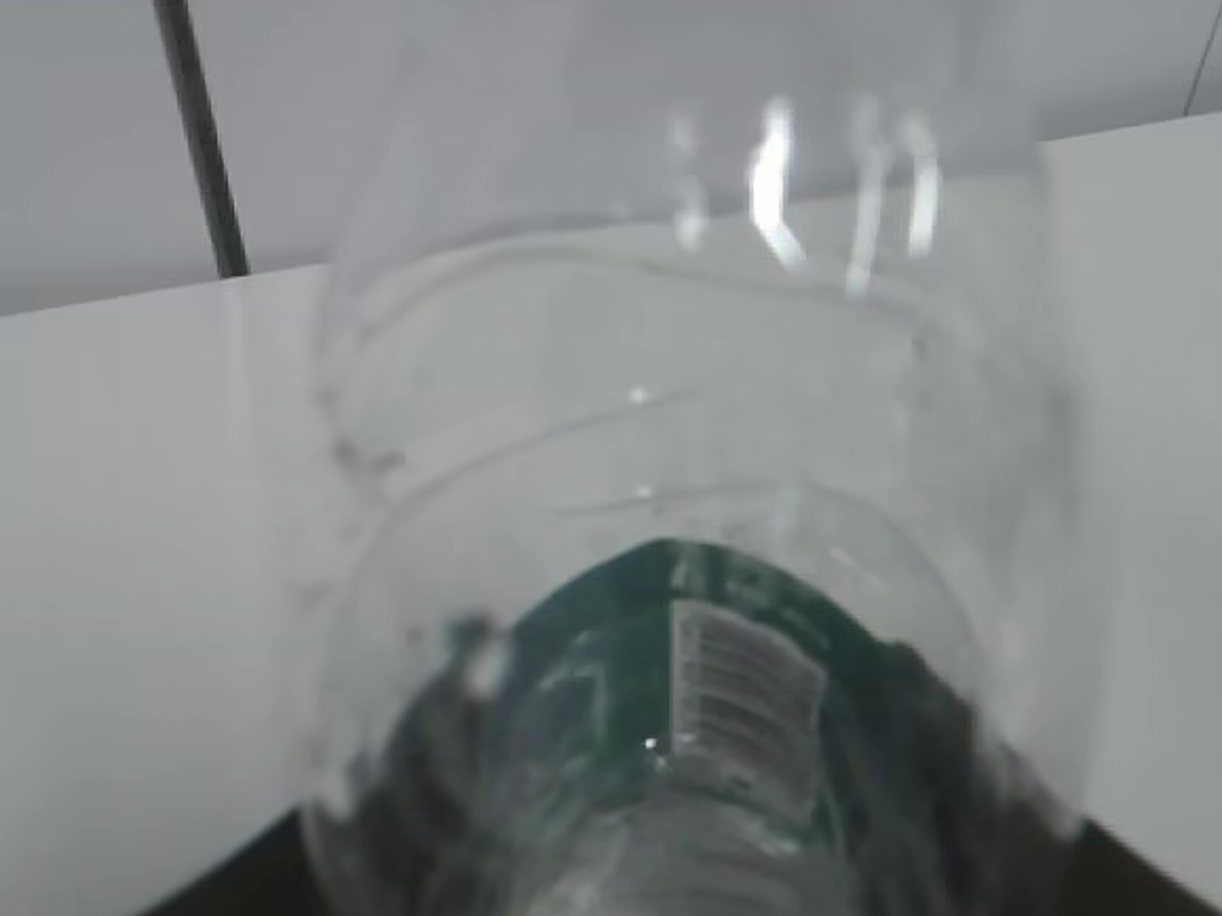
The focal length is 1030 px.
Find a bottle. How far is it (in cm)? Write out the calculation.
Position in the image: (636, 475)
Edge pixels: (332, 445), (1081, 445)
Apparent size = 1081 - 332 = 749 px
True size ≈ 18.2 cm
Distance = focal length * true size / apparent size = 1030 * 18.2 / 749 = 25.0 cm
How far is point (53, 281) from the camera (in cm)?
29.0
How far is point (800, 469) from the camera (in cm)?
24.9
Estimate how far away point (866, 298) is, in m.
0.312
